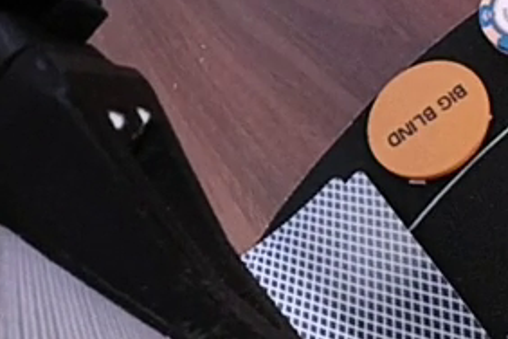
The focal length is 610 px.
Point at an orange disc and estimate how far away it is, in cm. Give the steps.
Location: (427, 125)
Edge pixels: (371, 150), (488, 92)
Size in pixels = sqrt((488 - 371)**2 + (150 - 92)**2) = 131 px
Real size ~ 4.9 cm
Distance from the camera = focal length * real size / size in pixels = 610 * 4.9 / 131 = 22.8 cm
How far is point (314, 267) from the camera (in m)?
0.217
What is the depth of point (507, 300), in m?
0.169
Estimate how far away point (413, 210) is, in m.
0.206
